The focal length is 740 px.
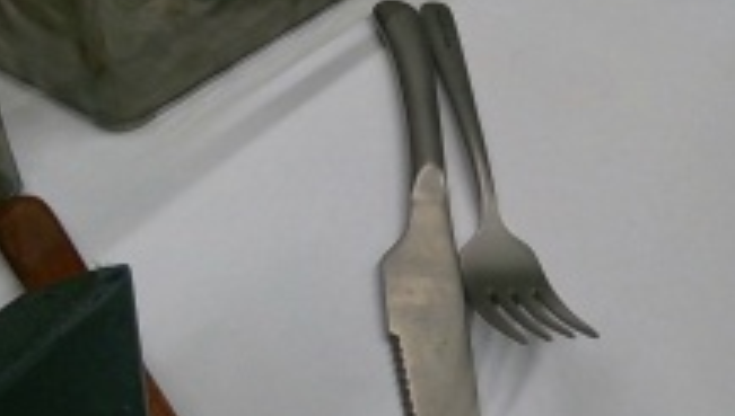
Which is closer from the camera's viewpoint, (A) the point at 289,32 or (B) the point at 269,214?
(B) the point at 269,214

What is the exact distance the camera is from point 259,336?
0.597ft

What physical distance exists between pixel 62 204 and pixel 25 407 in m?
0.157

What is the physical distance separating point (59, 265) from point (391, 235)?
86 mm

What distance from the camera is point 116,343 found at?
79 millimetres

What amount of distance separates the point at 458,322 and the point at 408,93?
0.100 metres

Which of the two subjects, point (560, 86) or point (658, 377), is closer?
point (658, 377)

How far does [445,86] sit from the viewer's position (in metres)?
0.265

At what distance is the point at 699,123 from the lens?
0.862 ft

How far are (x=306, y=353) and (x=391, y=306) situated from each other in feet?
0.082

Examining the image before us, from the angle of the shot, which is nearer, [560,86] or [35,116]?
[35,116]

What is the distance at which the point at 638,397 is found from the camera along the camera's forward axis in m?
0.174

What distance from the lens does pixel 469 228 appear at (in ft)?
0.703

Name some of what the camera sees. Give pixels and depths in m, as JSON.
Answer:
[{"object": "knife", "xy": [442, 346], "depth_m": 0.179}]

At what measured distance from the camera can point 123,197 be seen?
0.706 feet

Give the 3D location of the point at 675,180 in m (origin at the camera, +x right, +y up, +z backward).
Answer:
(0.103, 0.009, -0.238)

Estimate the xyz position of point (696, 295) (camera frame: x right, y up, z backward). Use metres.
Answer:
(0.093, -0.025, -0.200)

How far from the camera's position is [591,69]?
0.932ft
